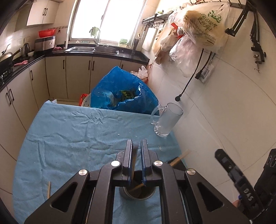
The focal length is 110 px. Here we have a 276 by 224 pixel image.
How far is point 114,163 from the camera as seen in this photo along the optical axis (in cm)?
8.1

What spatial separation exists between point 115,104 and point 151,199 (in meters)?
0.624

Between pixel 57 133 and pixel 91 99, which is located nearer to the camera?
pixel 57 133

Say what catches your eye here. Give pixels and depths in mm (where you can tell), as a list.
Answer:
- crumpled blue plastic bag (120, 89): 748 mm
- handle (154, 114)
- blue cloth-covered desk (72, 134): 354 mm
- thin wooden chopstick (49, 189)

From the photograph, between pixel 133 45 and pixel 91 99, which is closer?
pixel 91 99

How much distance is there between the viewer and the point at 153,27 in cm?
109.5

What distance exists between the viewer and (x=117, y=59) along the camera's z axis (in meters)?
1.173

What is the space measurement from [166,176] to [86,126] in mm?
413

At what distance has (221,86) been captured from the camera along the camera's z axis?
1.206 feet

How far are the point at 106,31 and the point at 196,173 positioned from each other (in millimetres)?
1999

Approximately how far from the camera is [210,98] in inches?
17.09

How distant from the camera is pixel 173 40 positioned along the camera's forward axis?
0.628 m

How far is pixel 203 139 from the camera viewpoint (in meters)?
0.451

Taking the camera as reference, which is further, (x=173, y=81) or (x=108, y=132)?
(x=173, y=81)

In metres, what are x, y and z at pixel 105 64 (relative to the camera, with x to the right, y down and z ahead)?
(-0.394, -0.636, 1.179)

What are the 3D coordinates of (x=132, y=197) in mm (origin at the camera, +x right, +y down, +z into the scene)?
(-11, 186, 188)

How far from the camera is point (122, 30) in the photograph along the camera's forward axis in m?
1.350

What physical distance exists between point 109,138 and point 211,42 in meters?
0.608
